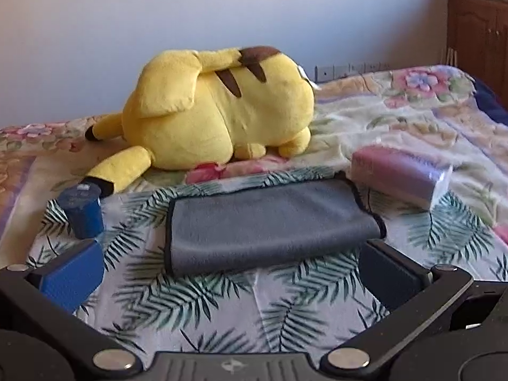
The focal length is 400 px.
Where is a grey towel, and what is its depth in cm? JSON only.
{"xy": [268, 224], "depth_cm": 54.1}
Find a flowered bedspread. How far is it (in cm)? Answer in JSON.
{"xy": [3, 213], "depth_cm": 61.5}
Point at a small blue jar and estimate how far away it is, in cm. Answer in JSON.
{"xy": [84, 214], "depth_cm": 53.1}
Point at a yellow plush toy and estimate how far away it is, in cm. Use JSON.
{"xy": [215, 118], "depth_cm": 73.9}
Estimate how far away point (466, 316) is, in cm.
8.1
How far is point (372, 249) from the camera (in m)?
0.12
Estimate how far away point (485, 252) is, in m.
0.45
